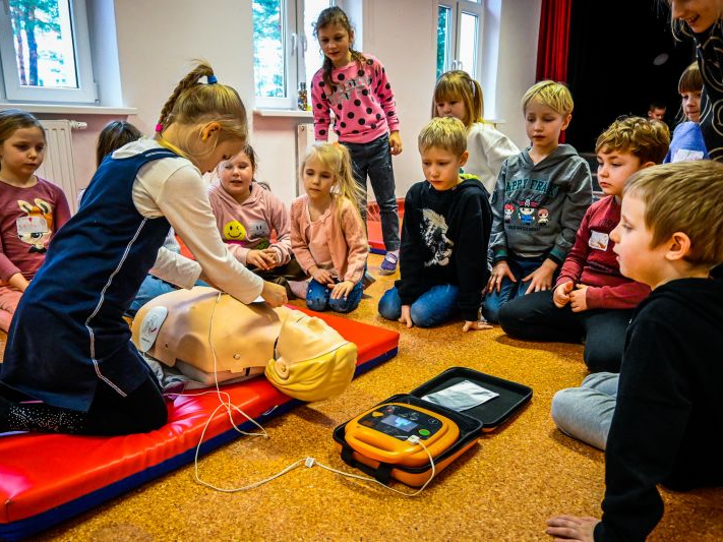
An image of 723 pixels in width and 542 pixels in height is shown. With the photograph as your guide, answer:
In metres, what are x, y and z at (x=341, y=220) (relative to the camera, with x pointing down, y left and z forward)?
(-0.25, 0.10, 2.66)

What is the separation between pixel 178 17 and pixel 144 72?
45cm

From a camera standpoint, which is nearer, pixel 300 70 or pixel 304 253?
pixel 304 253

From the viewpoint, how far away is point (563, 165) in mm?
2449

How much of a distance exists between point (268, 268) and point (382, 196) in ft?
3.49

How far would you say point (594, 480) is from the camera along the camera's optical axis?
1.33 m

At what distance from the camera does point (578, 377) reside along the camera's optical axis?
1.91 meters

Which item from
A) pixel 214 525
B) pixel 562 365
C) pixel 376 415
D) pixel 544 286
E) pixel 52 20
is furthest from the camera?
pixel 52 20

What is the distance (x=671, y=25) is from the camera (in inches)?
66.9

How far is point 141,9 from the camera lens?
11.4ft

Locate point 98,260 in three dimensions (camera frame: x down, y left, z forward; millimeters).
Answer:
(-24, 614, 1264)

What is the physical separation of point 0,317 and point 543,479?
2193 millimetres

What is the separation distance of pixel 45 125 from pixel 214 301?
2184 mm

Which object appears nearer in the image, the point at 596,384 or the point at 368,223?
the point at 596,384

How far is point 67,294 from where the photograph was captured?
1230 millimetres

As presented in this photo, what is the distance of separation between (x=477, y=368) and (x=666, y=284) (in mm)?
989

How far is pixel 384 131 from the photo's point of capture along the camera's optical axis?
11.2 feet

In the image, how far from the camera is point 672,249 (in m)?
1.08

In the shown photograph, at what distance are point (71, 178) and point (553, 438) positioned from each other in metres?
3.08

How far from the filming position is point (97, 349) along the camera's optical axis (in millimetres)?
1257

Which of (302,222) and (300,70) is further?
(300,70)

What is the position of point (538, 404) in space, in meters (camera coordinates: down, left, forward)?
(0.41, -0.55, 1.72)

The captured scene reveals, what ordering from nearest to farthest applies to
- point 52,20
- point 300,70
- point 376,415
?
point 376,415 < point 52,20 < point 300,70
